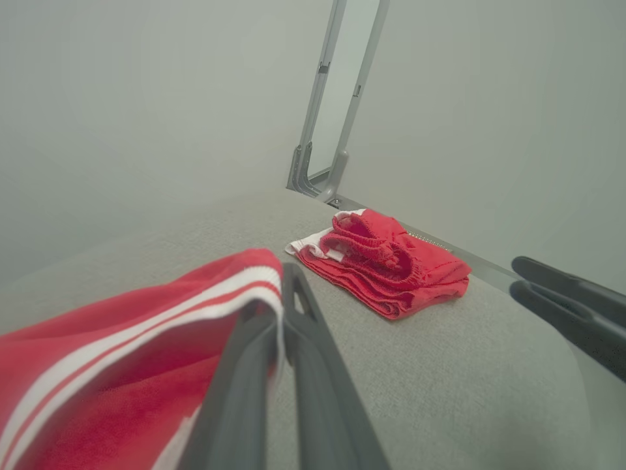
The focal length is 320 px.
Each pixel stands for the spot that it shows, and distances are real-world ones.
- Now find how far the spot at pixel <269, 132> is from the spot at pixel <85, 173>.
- 515 millimetres.
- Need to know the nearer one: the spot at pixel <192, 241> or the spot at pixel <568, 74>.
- The spot at pixel <192, 241>.
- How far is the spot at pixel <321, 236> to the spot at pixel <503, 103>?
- 695 millimetres.
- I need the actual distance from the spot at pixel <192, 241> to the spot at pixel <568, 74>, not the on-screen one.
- 875 millimetres.
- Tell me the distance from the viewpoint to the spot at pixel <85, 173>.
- 526 millimetres.
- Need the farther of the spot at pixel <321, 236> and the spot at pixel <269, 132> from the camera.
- The spot at pixel <269, 132>.
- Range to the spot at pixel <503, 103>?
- 814 millimetres.
